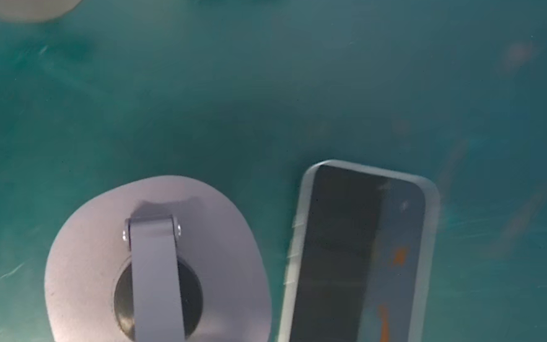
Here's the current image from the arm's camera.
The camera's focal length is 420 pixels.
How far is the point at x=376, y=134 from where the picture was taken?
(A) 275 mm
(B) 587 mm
(A)
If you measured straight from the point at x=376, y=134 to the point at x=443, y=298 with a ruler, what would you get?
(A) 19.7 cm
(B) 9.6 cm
(B)
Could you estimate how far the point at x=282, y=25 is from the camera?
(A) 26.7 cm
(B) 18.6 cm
(A)
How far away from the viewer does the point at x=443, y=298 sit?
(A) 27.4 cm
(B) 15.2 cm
(A)
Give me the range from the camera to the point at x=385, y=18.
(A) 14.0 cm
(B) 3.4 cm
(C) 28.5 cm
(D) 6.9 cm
(C)
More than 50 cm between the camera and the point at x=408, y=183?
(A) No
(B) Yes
(A)
